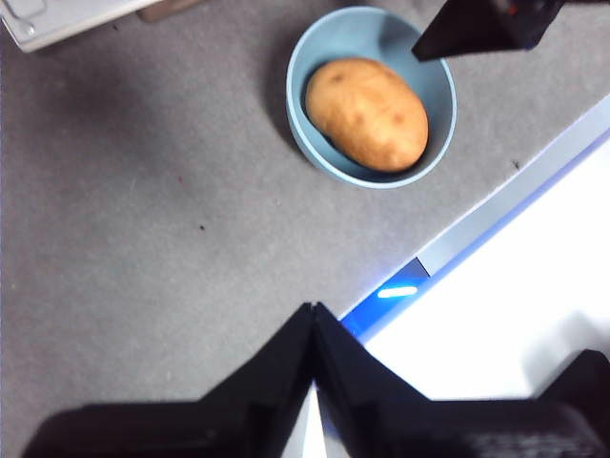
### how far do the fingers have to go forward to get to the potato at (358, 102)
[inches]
About 7.6 in along the axis.

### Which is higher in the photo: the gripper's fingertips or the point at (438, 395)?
In the photo, the gripper's fingertips appear higher than the point at (438, 395).

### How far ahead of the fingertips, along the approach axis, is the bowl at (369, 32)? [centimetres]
23.1 cm more.

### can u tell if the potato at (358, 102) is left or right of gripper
Right, as far as I can tell.

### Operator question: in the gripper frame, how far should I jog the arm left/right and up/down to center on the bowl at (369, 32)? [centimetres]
It's 3.9 cm to the right and 9.4 cm up in the gripper's frame.

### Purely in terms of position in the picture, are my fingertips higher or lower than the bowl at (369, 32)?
In the picture, the fingertips appear lower than the bowl at (369, 32).

